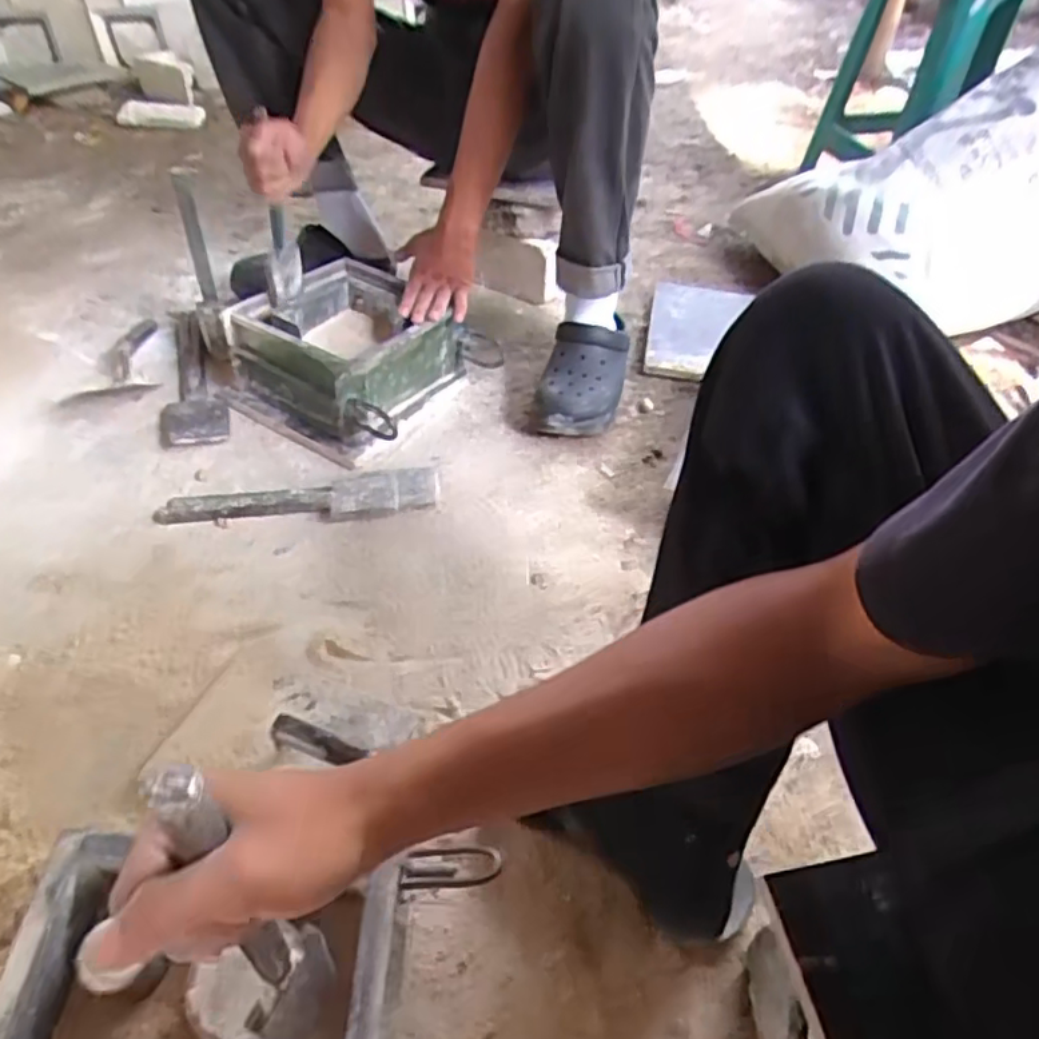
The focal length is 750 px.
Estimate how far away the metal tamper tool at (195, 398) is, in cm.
106.6
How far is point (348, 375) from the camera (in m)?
0.964
